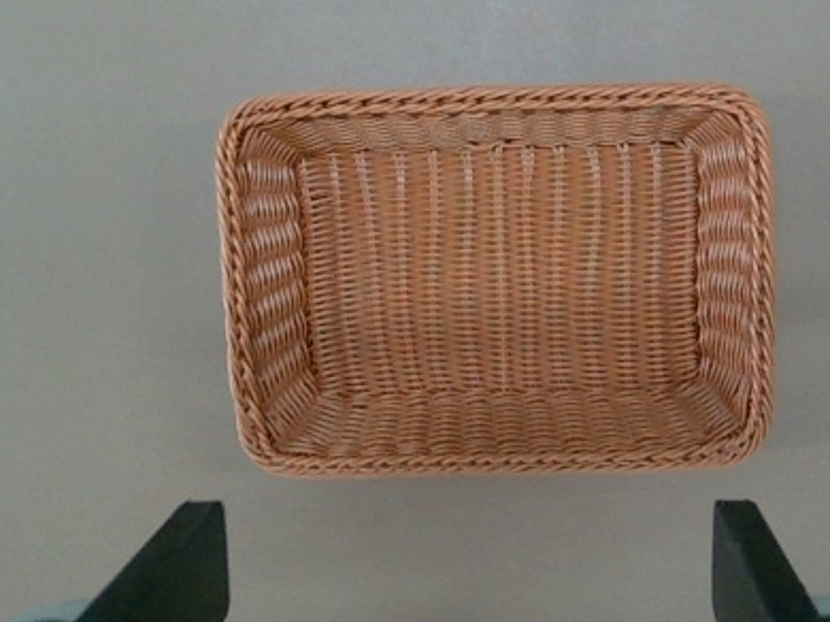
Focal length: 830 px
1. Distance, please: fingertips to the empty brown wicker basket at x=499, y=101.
0.365 m
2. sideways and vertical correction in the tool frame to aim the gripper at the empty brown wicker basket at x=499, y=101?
left 0.006 m / up 0.097 m
